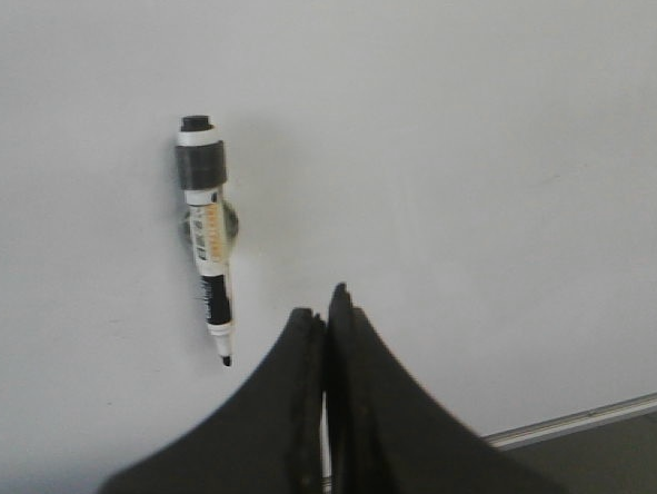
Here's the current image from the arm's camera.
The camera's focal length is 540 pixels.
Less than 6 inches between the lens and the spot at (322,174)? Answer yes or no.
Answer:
no
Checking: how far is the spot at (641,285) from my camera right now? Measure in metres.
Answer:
Roughly 0.385 metres from the viewpoint.
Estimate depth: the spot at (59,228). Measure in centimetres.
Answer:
It's roughly 28.6 centimetres from the lens.
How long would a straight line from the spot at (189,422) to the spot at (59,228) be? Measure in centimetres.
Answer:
15.0 centimetres
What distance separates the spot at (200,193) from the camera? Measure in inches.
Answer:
10.6 inches or so.
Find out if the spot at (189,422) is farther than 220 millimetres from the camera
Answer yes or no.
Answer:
yes
